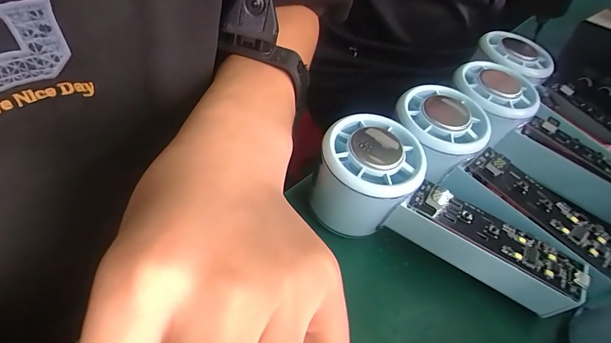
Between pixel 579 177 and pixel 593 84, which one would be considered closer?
pixel 579 177

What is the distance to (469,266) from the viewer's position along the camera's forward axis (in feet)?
0.701

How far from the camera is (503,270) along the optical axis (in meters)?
0.203

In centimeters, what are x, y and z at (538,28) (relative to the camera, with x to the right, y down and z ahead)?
(26.4, -16.3, 44.1)

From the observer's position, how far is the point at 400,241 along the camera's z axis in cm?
22.8

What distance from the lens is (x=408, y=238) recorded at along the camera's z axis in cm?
22.4

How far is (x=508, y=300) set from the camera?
216mm

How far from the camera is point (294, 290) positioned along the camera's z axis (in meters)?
0.115

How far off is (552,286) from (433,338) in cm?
6.6

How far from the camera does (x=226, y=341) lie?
0.097 m

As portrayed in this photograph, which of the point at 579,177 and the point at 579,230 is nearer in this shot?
the point at 579,230

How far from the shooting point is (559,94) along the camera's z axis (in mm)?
304

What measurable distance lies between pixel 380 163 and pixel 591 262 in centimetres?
12.6

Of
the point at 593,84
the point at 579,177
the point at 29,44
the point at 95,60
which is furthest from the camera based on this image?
the point at 593,84

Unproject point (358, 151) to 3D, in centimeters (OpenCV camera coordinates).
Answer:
(2.8, -1.1, 19.8)

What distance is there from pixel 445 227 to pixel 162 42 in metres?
0.185

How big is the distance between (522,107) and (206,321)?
25.3 centimetres

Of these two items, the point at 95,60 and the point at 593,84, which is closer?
the point at 95,60

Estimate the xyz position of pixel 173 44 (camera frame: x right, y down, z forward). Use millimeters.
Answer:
(-73, -70, 195)

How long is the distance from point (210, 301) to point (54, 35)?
147 millimetres

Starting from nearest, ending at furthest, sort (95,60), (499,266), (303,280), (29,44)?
(303,280)
(29,44)
(95,60)
(499,266)

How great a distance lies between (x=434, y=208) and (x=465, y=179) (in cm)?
4.7

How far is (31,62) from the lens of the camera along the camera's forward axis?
0.536ft
